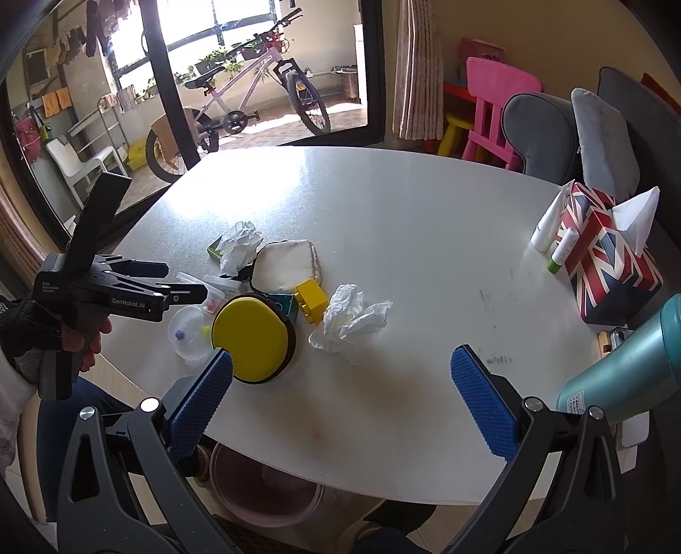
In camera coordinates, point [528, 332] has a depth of 22 centimetres.
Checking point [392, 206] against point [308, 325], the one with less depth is point [308, 325].
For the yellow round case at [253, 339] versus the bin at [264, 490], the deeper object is the bin.
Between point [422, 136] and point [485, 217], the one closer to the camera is point [485, 217].
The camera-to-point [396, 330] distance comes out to 24 centimetres.
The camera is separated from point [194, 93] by 110 centimetres.
